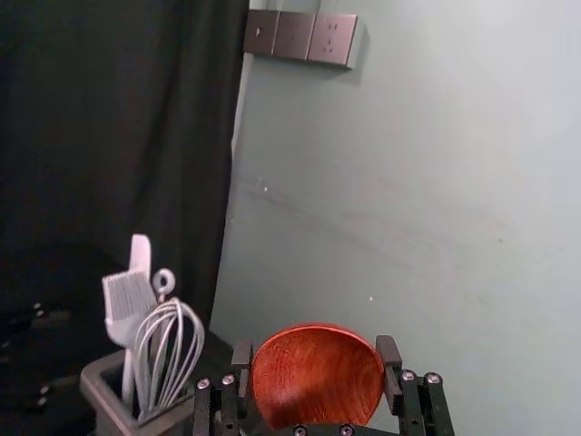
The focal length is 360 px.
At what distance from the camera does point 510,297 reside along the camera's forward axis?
0.605m

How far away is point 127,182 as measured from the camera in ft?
2.591

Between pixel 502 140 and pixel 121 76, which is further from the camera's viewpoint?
pixel 121 76

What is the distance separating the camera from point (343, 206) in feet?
2.486

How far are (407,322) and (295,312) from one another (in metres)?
0.269

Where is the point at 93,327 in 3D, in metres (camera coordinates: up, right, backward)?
(-0.167, -0.301, -0.546)

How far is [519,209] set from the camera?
0.580 m

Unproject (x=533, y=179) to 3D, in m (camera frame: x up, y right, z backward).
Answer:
(0.063, 0.388, -0.565)

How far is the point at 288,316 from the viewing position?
2.888 feet

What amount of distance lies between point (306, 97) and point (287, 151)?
12.4 cm

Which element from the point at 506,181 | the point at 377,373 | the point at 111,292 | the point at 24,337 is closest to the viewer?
the point at 377,373

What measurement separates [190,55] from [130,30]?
0.127 m

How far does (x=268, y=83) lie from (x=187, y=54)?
0.603 ft

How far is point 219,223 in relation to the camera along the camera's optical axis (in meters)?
0.919

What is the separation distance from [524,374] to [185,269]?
772 millimetres

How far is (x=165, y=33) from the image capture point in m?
0.720

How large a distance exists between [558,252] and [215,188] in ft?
2.306

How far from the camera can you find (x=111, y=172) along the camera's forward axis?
761mm

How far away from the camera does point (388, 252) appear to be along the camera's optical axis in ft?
2.349

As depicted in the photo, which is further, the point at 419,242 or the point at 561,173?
the point at 419,242

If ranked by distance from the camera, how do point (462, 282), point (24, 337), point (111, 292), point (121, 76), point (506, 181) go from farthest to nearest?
point (121, 76)
point (462, 282)
point (506, 181)
point (24, 337)
point (111, 292)

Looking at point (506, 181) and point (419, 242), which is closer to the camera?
point (506, 181)

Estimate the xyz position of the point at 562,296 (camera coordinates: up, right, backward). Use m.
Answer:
(-0.124, 0.434, -0.564)
